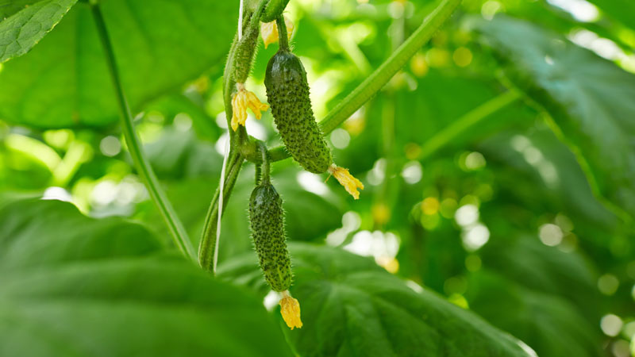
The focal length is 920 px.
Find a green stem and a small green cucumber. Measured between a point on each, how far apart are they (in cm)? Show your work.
Green stem: pixel (137, 144), depth: about 53.4 cm
Small green cucumber: pixel (296, 112), depth: about 44.6 cm
Gap in the image plane: about 9.5 cm
Depth gap = 53.4 - 44.6 = 8.8 cm
Distance = sqrt(gap in the image plane^2 + depth gap^2) = sqrt(9.5^2 + 8.8^2) = 12.9 cm
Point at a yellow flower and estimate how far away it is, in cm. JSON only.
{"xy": [243, 105], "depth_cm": 43.5}
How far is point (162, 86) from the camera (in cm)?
71.8
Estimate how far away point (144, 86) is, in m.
0.71
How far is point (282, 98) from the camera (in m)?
0.44
